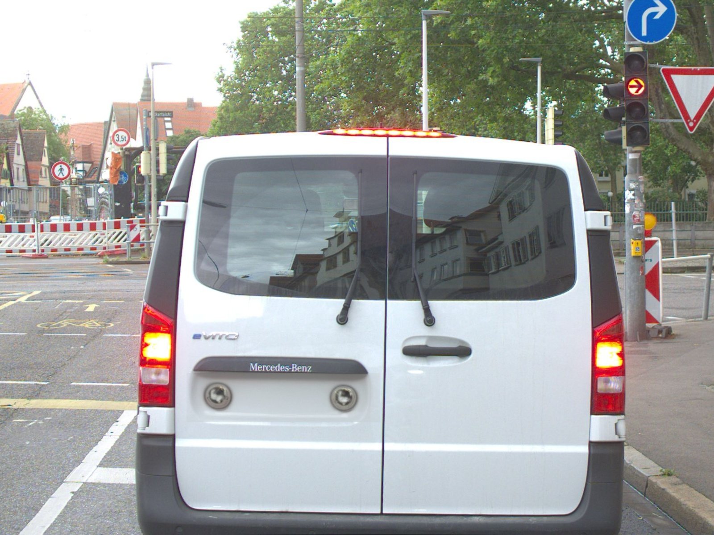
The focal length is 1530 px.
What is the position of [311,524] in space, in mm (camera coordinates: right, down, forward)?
(-162, 916, 5474)

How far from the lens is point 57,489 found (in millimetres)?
8696

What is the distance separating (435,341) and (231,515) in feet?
3.13

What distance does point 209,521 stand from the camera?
544 centimetres

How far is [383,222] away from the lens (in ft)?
18.1

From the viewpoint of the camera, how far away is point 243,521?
5456 mm

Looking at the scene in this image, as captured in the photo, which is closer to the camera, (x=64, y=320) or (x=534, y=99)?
(x=64, y=320)

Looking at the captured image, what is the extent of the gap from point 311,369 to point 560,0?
129 ft

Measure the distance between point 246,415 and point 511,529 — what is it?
1.03m

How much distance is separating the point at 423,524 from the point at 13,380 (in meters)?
8.78

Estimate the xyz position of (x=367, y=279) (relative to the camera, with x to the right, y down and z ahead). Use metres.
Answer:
(0.04, 0.04, 5.45)

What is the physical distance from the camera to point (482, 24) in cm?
4169

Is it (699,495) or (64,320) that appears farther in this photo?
(64,320)

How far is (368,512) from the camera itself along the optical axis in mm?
5428

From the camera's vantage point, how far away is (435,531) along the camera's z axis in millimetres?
5416

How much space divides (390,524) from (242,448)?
1.94ft

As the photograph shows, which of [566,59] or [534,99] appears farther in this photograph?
[534,99]

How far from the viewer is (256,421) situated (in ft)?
17.8

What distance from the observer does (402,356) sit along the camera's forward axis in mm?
5415

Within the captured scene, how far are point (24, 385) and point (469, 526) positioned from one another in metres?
8.44

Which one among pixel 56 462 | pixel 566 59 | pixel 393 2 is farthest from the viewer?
pixel 566 59

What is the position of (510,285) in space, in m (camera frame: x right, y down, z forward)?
(0.55, 0.06, 5.51)

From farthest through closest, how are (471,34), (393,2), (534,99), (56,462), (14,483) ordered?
1. (534,99)
2. (393,2)
3. (471,34)
4. (56,462)
5. (14,483)
